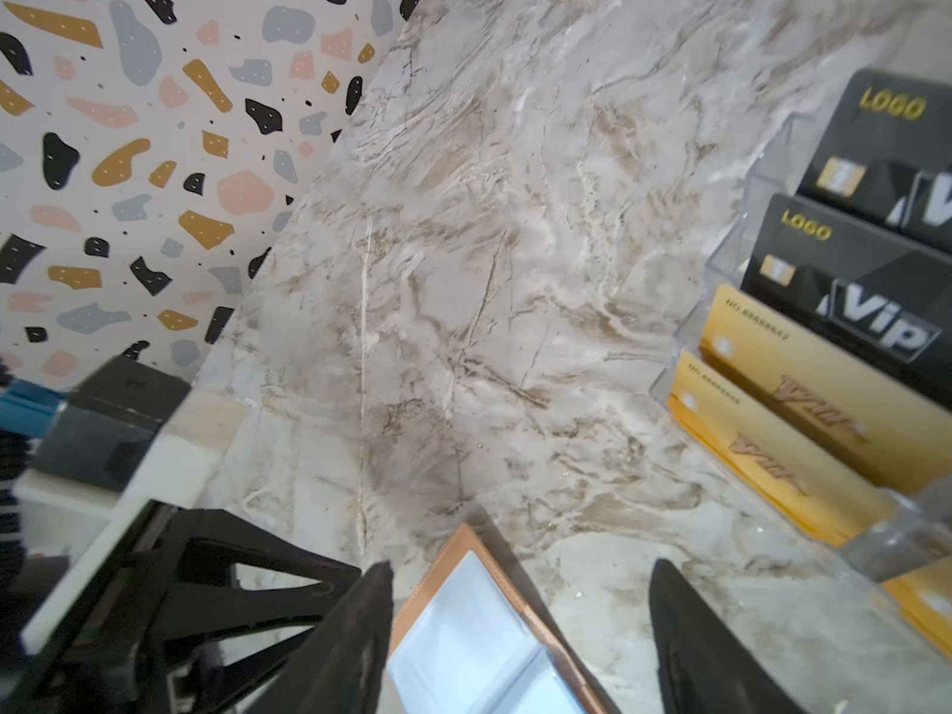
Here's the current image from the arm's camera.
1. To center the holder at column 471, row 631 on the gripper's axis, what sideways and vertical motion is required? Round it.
0.03 metres to the left, then 0.15 metres down.
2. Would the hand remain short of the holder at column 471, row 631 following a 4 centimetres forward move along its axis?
Yes.
